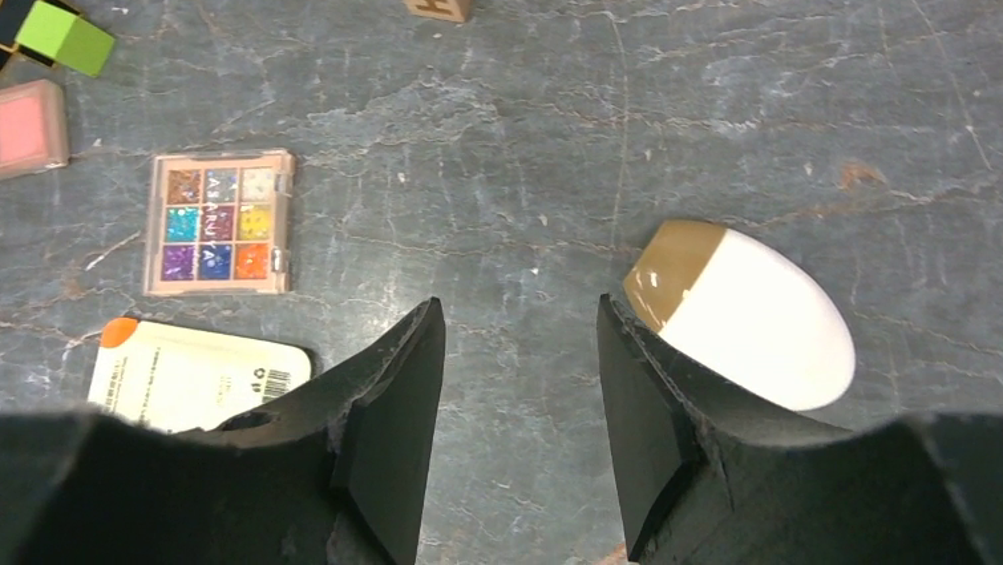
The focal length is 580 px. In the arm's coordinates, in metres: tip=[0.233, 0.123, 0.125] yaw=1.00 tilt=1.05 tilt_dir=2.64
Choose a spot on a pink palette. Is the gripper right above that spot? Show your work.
Pink palette: at (13, 116)
Going straight down, the gripper lands at: (551, 324)
Offset right in the image ≈ -0.279 m
Offset up in the image ≈ 0.106 m
Image right, in the arm's axes = (cos(yaw), sin(yaw)) = (cos(1.00), sin(1.00)) = (0.540, 0.841)
Image up, in the arm's axes = (-sin(yaw), cos(yaw)) = (-0.841, 0.540)
Move = offset right · image right + offset up · image up = -0.279 · (0.540, 0.841) + 0.106 · (-0.841, 0.540) = (-0.240, -0.177) m
Goal = tip + move = (0.233, 0.123) + (-0.240, -0.177) = (-0.007, -0.054) m
Distance to move = √((-0.240)² + (-0.177)²) = 0.298 m
Lined up (within 0.02 m)? 0.298 ≥ 0.02, so no
